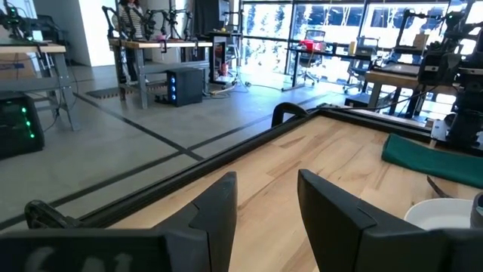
(1) How far must the arm move sideways so the gripper is aligned with the plate @ (440, 212)?
A. left 277 mm
B. right 277 mm
Solution: B
(2) What forward advance puts the fingertips level with the plate @ (440, 212)?
A. 95 mm
B. 201 mm
Solution: B
(3) Homework: given the wrist camera view, must the robot's hand move up or down to point directly at the plate @ (440, 212)?
A. down
B. up
Solution: A
